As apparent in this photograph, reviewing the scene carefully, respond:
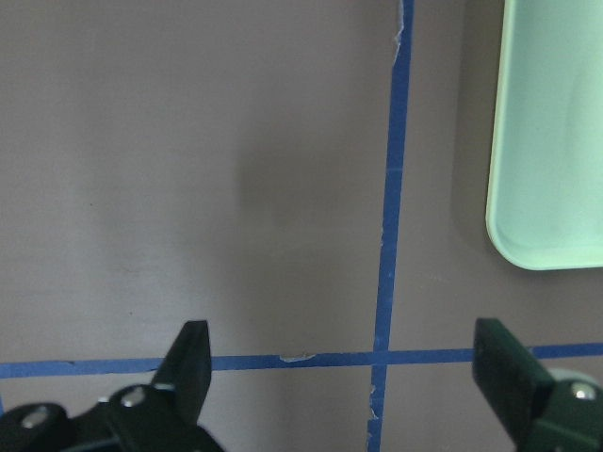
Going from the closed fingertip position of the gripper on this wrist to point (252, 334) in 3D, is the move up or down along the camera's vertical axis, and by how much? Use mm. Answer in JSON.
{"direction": "down", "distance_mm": 29}

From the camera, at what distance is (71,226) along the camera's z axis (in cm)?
24.3

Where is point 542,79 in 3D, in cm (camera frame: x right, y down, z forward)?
(12.8, -8.0, 24.2)

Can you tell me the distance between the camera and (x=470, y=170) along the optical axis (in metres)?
0.253

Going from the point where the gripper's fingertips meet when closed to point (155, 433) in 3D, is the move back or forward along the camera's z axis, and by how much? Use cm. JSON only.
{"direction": "back", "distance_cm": 7.6}

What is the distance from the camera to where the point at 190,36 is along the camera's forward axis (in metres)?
0.223

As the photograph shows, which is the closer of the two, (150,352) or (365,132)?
(365,132)

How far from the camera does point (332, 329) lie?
0.895 ft

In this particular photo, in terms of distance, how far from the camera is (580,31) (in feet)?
0.777

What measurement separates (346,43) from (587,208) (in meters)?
0.174

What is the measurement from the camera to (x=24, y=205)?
238 millimetres

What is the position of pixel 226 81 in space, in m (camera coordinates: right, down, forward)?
(-0.043, -0.075, 0.230)

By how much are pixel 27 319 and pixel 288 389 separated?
161 mm

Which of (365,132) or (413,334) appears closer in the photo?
(365,132)

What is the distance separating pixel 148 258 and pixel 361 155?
0.134 metres

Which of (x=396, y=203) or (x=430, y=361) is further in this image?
(x=430, y=361)

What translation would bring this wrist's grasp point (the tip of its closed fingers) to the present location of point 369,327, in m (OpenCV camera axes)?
(0.026, 0.025, 0.115)

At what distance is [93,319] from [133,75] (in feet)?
0.463

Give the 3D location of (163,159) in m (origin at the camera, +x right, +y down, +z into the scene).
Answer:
(-0.078, -0.035, 0.238)

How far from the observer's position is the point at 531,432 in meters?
0.080

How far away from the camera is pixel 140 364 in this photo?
0.268 meters

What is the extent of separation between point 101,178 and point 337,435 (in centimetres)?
21.9

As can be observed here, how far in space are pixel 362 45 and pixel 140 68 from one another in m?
0.115

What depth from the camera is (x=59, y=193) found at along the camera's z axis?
0.780 feet

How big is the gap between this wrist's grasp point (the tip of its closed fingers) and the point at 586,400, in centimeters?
8.1
